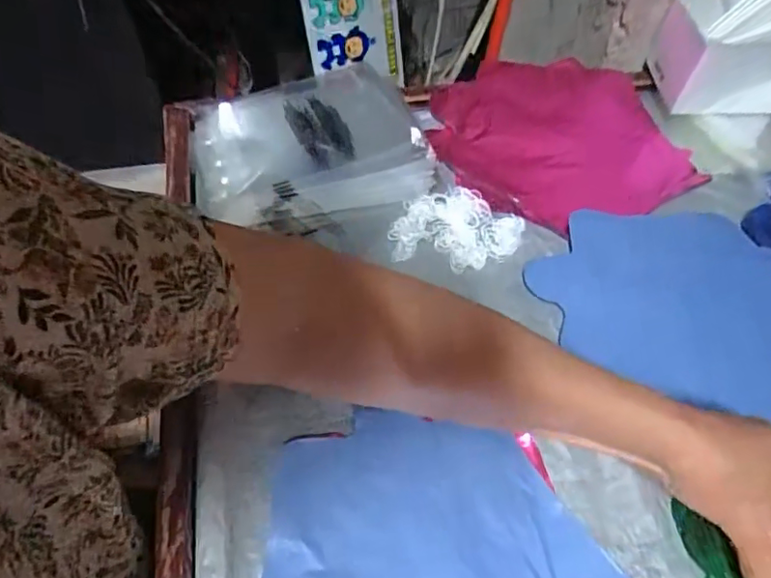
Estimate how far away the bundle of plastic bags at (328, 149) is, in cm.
51.9
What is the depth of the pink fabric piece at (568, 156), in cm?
57.6
